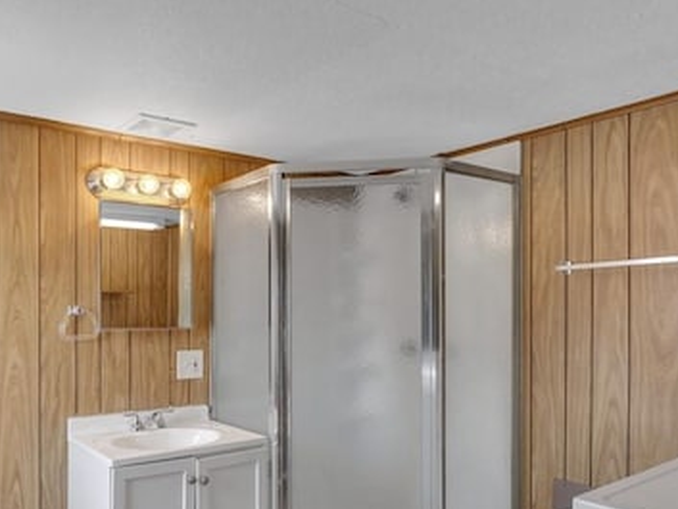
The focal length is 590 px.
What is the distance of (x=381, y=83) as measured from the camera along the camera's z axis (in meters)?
2.09

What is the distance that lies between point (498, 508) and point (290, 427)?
1.00 meters

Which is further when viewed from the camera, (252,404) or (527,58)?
(252,404)

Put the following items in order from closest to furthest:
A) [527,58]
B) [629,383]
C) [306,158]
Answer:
[527,58]
[629,383]
[306,158]

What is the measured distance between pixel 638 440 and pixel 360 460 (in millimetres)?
1051

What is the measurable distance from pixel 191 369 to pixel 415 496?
1.17 metres

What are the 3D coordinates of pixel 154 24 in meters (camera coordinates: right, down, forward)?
(-0.50, -0.62, 1.60)

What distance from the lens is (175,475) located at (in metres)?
2.11

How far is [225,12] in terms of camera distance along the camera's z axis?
1563 millimetres

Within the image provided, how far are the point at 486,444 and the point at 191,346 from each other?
1408 mm

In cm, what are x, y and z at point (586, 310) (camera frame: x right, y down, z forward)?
(98, 24, 251)

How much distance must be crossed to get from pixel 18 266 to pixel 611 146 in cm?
240

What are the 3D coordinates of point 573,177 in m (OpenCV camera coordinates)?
(0.94, -0.30, 2.60)

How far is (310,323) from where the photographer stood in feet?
8.05

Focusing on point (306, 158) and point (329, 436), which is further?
point (306, 158)

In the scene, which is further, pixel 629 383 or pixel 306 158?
pixel 306 158

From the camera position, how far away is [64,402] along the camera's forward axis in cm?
230

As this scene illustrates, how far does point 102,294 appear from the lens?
244 centimetres

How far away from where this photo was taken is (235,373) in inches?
104

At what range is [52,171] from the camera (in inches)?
93.7

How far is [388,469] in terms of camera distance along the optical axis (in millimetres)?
2368

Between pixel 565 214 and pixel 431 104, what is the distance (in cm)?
77

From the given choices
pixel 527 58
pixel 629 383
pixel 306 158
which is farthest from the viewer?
pixel 306 158
